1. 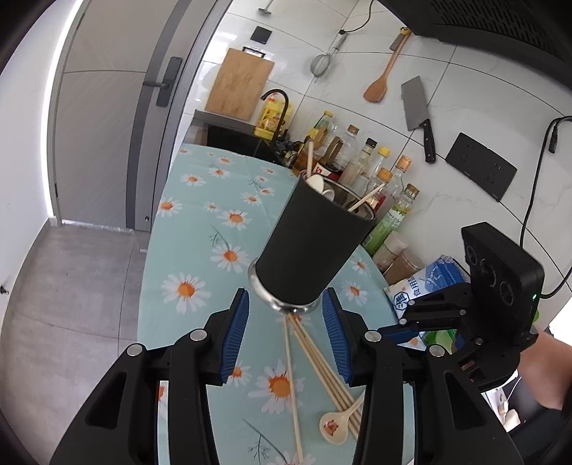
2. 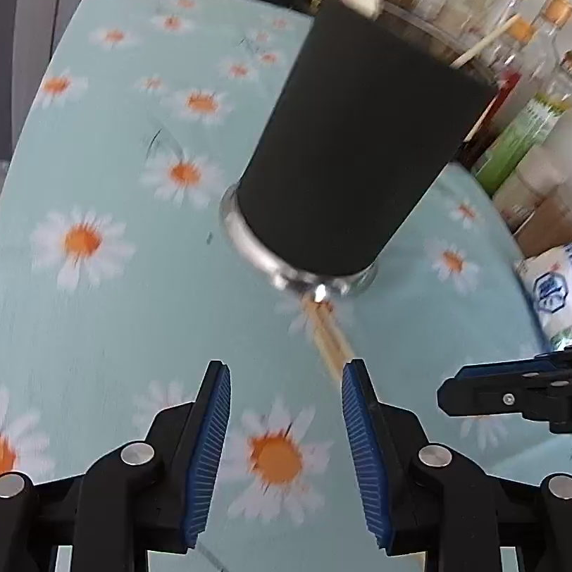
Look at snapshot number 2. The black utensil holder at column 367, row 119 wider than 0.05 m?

Yes

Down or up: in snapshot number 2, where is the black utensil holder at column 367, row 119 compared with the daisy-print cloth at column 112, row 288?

up

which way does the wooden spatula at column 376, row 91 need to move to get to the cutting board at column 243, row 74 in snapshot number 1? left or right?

left

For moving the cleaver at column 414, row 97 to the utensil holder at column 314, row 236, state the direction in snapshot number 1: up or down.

down

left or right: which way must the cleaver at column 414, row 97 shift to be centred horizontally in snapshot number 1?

left

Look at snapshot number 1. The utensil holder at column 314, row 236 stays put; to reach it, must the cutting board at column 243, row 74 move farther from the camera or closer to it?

closer

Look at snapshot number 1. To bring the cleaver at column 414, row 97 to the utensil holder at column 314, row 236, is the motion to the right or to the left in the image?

left

